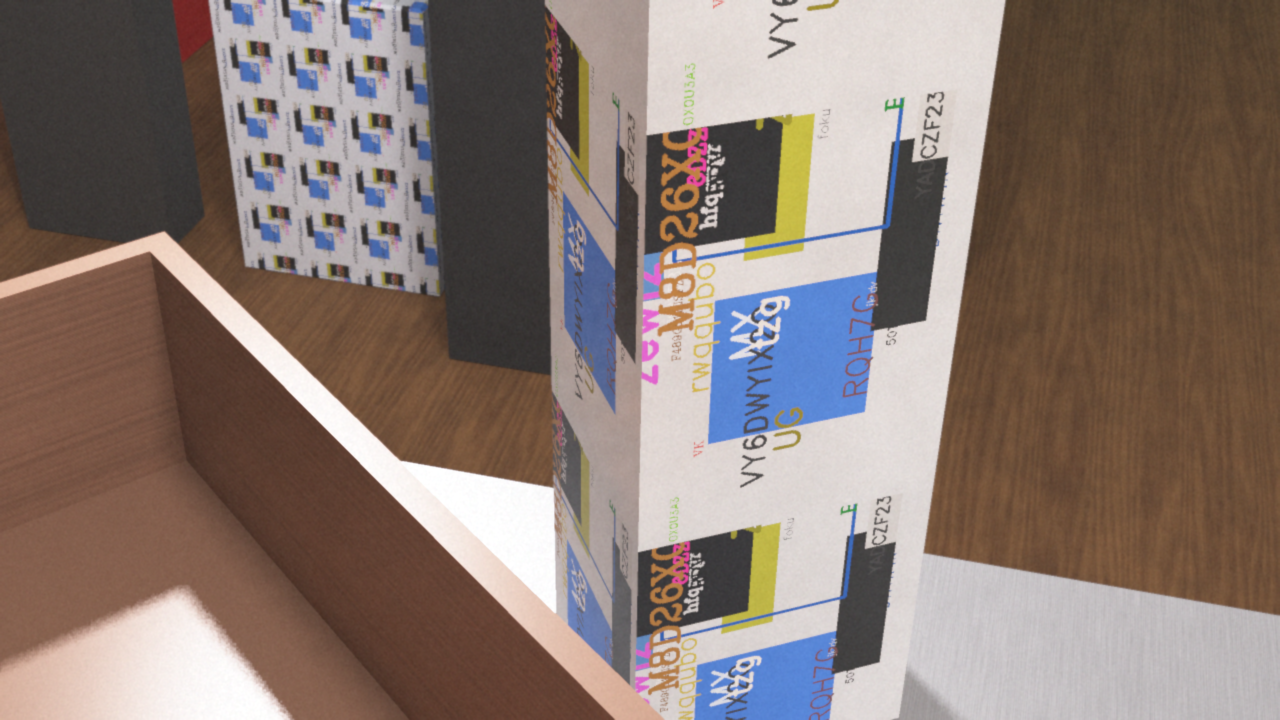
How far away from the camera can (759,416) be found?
0.344 metres

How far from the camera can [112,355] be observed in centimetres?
46.0

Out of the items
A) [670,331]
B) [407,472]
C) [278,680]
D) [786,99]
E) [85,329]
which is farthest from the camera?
[85,329]

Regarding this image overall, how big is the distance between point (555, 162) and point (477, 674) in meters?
0.113

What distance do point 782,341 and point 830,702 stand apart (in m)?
0.111

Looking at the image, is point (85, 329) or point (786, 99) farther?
point (85, 329)

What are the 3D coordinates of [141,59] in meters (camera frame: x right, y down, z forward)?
(-0.668, -0.402, 2.228)

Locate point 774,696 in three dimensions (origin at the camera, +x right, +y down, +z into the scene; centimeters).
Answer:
(3.2, 8.0, 39.5)

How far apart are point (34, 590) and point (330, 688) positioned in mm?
91

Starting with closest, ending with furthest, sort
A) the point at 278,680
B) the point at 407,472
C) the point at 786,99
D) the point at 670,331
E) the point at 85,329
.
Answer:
the point at 786,99, the point at 670,331, the point at 407,472, the point at 278,680, the point at 85,329

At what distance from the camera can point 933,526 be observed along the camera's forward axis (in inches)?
75.54

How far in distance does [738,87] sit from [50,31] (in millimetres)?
2138

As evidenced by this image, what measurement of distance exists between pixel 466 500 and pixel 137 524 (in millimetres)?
92

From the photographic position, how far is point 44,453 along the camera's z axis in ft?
1.513

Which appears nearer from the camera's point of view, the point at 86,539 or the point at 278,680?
the point at 278,680

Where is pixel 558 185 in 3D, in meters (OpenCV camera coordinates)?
(-0.018, -0.038, 0.362)

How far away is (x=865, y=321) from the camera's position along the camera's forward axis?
34.0 cm

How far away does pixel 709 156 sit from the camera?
305 millimetres

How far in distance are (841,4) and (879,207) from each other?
0.045 m

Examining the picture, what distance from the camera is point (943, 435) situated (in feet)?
6.768

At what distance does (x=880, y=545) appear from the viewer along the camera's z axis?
0.378 metres

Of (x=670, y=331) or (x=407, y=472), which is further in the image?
(x=407, y=472)

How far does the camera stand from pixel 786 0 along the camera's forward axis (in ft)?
0.959
